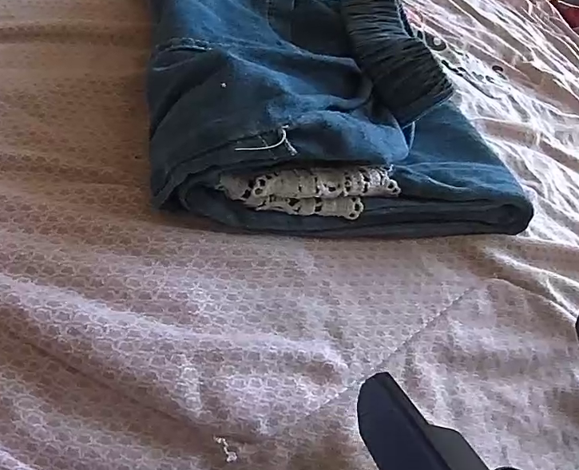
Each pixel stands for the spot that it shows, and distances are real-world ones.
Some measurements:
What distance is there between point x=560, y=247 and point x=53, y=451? 0.253 meters
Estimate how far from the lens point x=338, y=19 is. 0.241 meters
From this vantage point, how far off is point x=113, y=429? 0.126 meters
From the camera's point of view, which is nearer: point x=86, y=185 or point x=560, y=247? point x=86, y=185
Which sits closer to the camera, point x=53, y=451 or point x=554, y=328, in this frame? point x=53, y=451
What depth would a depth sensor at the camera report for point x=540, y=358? 0.203 meters
